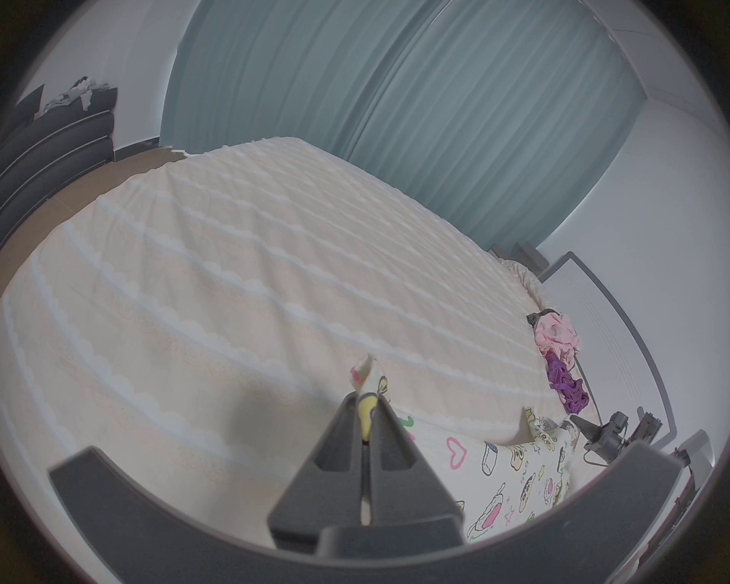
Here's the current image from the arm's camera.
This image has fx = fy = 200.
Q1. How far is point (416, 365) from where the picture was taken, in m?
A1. 0.251 m.

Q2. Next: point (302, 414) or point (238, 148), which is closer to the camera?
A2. Point (302, 414).

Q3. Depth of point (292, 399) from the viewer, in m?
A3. 0.154 m.

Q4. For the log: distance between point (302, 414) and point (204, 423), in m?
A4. 0.080 m.

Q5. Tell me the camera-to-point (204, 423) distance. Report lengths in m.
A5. 0.107 m.

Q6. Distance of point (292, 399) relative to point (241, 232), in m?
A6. 0.231 m.

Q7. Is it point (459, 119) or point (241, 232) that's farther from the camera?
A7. Point (459, 119).

